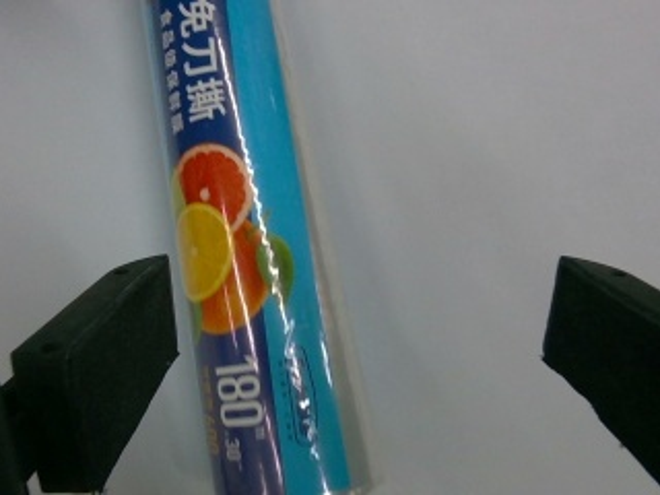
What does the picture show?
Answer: A shiny blue roll-shaped package with Chinese text and citrus fruit pictures lies on a pale surface between two black gripper fingers.
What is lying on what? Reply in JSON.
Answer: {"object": "blue roll-shaped package", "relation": "on", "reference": "pale surface"}
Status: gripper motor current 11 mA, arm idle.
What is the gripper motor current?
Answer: The gripper motor current is 11 mA.
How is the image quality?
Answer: The image is slightly soft and grainy, with bright glare on the shiny wrapping.
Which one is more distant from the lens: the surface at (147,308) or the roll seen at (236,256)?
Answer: roll seen at (236,256)
